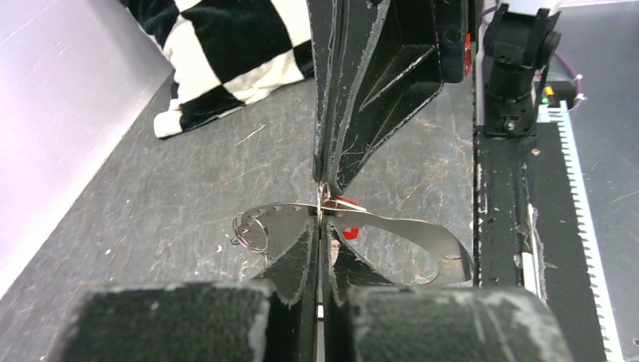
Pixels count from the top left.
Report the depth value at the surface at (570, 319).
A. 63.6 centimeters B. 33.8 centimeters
B
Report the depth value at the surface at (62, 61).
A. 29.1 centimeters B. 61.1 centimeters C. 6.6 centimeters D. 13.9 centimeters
B
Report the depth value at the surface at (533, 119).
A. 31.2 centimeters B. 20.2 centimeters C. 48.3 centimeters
C
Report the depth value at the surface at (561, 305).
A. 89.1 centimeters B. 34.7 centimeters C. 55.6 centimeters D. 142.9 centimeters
B
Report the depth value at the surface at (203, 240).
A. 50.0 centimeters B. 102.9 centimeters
A
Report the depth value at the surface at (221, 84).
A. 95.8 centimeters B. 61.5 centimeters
B
